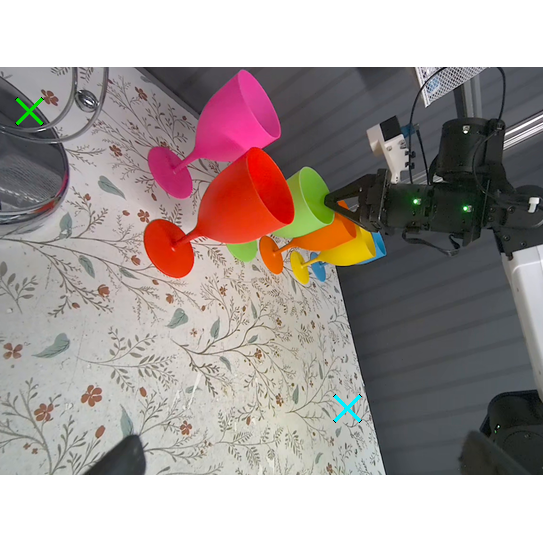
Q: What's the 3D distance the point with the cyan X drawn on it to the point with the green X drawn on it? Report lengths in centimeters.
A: 67.0
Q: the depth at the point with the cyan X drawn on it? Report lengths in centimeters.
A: 67.4
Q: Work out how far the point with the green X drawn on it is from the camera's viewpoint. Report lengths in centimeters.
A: 32.3
